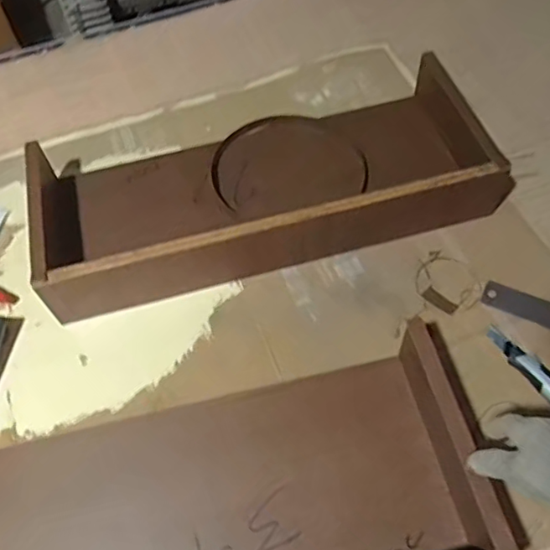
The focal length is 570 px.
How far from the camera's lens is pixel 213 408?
74.4 centimetres

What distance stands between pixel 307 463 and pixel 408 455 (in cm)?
12.6

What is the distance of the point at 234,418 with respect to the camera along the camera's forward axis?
73.8 cm

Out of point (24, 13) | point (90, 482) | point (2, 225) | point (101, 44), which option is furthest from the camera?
point (24, 13)

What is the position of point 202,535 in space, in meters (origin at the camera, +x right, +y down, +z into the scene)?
(-0.086, 0.310, 0.682)

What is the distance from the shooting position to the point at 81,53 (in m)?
1.250

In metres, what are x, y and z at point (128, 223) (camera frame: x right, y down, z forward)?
(-0.245, -0.086, 0.961)

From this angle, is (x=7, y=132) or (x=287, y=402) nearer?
(x=287, y=402)

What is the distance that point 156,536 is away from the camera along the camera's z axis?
68.4cm

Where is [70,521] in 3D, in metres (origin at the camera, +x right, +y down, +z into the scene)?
(-0.250, 0.301, 0.699)

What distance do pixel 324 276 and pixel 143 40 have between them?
0.723 metres

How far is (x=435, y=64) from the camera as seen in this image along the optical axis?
953 mm

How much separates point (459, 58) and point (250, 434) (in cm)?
94.1

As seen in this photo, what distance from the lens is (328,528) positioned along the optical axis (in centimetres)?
68.1

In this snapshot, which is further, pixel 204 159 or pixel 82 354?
pixel 204 159

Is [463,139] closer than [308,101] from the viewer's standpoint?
Yes

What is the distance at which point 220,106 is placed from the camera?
3.621 ft

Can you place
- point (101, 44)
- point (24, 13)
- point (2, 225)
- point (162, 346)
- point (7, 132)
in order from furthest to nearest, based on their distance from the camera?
1. point (24, 13)
2. point (101, 44)
3. point (7, 132)
4. point (2, 225)
5. point (162, 346)

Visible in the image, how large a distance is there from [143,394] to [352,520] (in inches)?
12.87

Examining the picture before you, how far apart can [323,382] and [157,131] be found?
0.605 metres

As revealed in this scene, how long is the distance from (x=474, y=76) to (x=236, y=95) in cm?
51.2

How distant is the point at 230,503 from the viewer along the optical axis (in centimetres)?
69.7

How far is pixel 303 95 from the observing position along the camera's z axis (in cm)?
111.9
